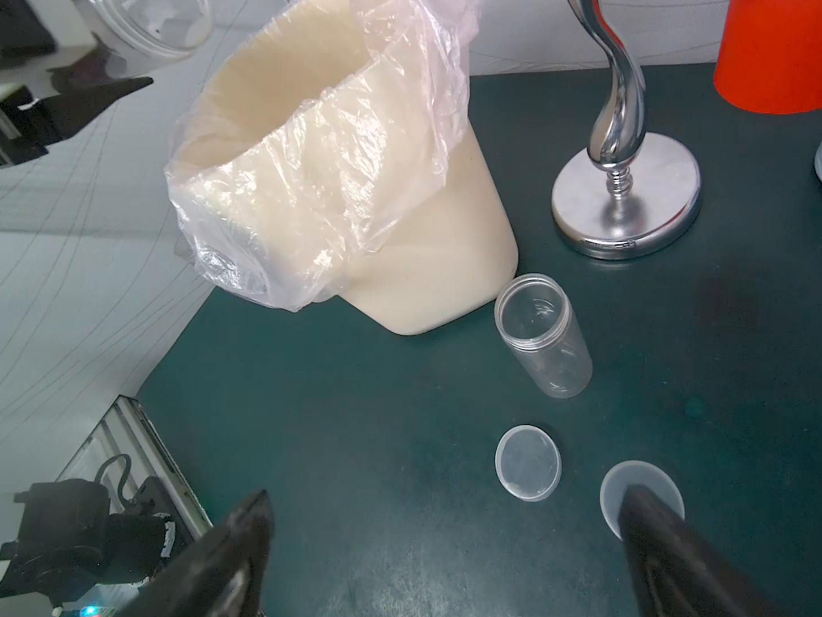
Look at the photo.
I need to move sideways to line up with the translucent lid located at (529, 460), and the move is 7.3 cm to the right.
Depth-wise, along the approach, the translucent lid located at (529, 460) lies in front of the fingers by 17.3 cm.
